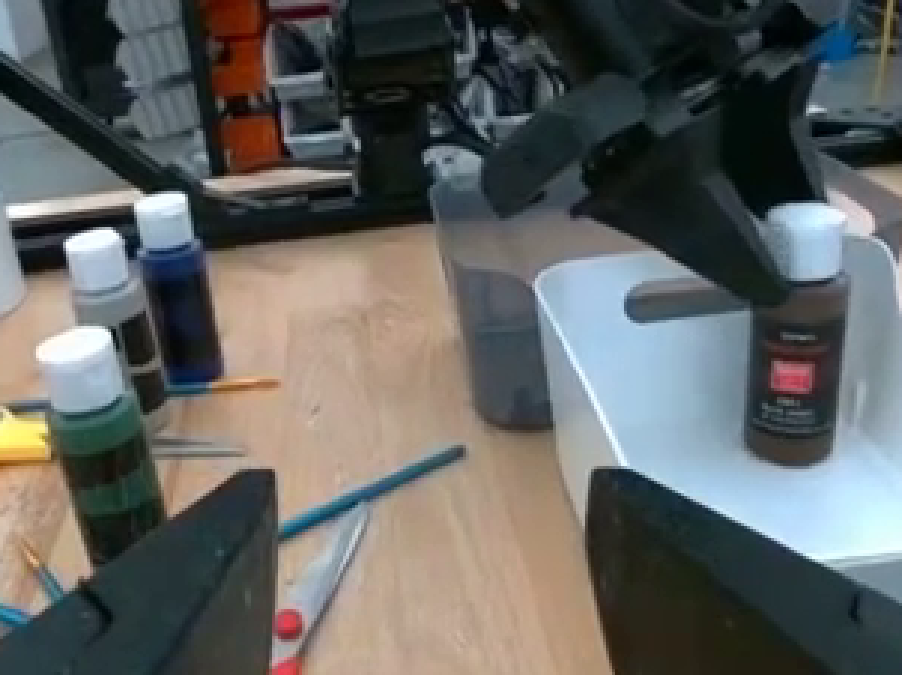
Would the white cap at pixel [76, 353] make it through a 42 millimetres-wide passage? Reply YES or NO.
Answer:
YES
Quick one: depth of the white cap at pixel [76, 353]?
Answer:
about 334 millimetres
What's the distance from my viewpoint to the blue brush at pixel [446, 455]?
Answer:
about 420 millimetres
Estimate the true distance between the blue brush at pixel [446, 455] and the white cap at pixel [76, 353].
Answer:
about 170 millimetres
